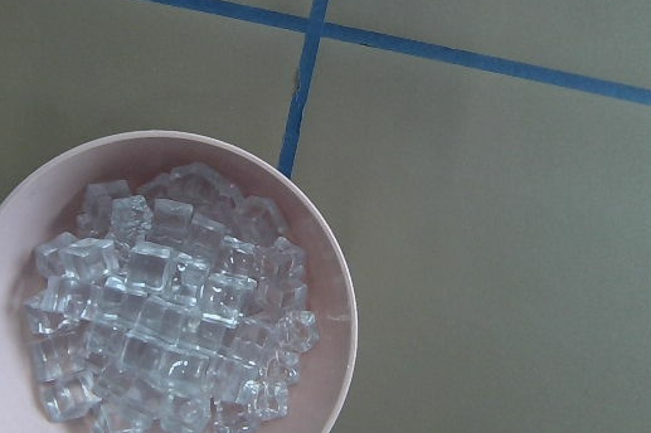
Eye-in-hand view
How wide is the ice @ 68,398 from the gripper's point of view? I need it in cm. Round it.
3 cm

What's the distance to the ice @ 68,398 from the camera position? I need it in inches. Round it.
13 in

